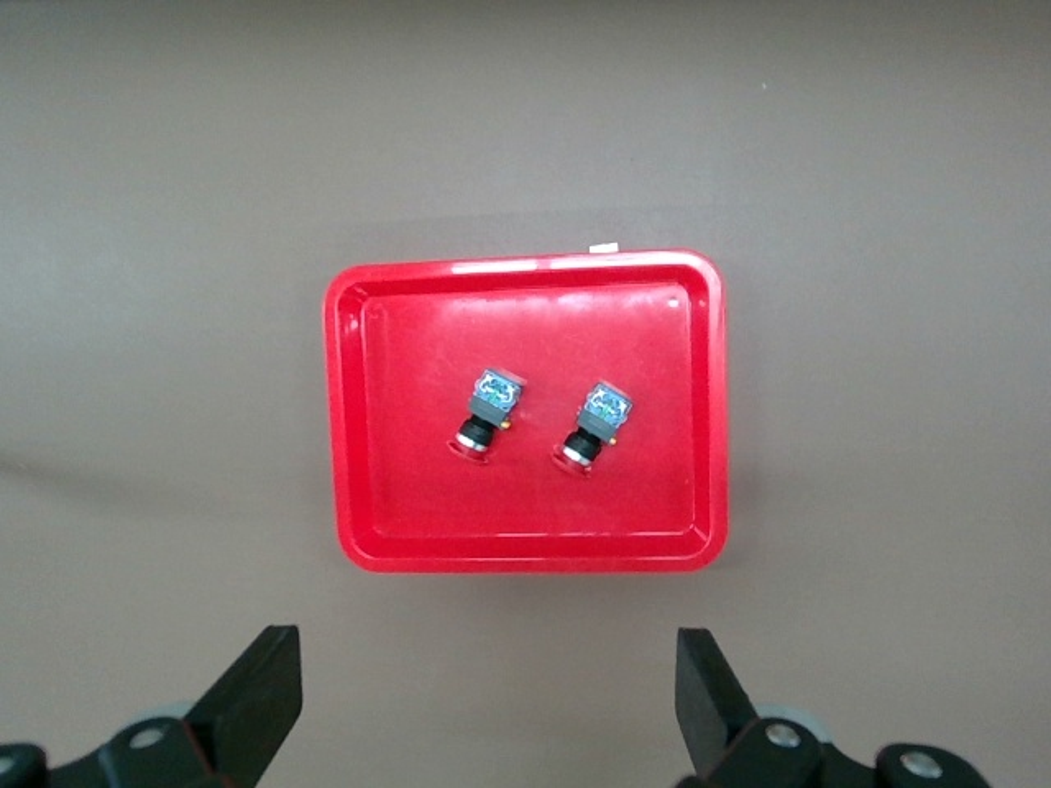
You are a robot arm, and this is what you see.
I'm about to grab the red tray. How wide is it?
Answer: 13.1 inches.
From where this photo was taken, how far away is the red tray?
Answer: 21.3 inches.
